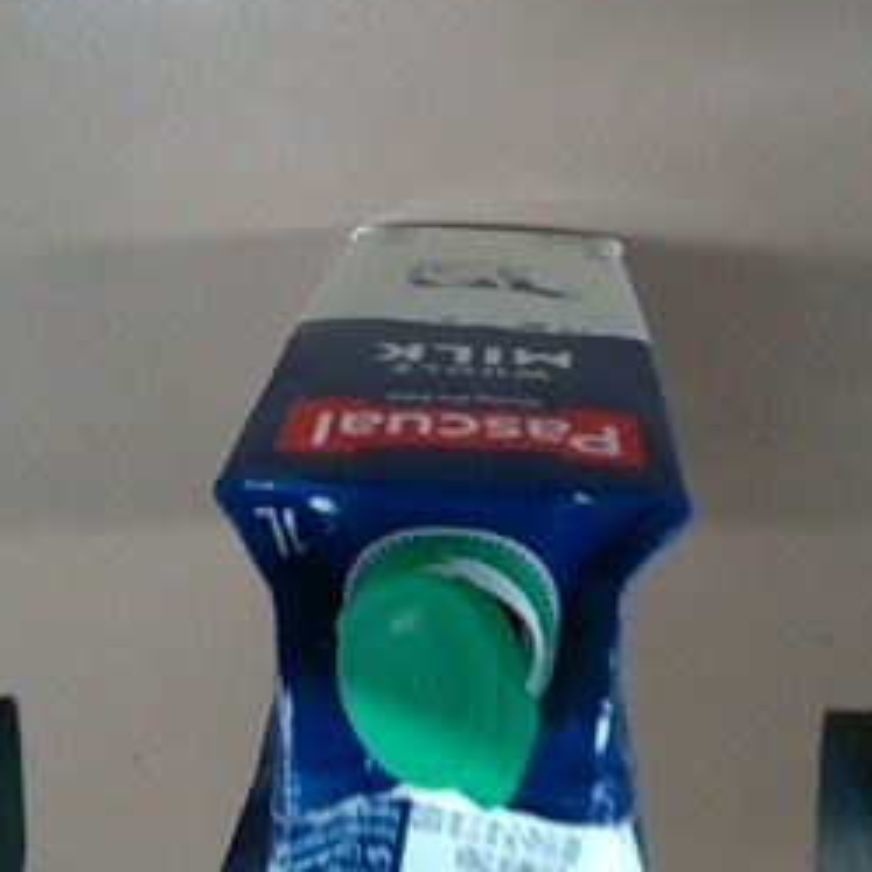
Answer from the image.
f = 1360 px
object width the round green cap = 2.8 cm
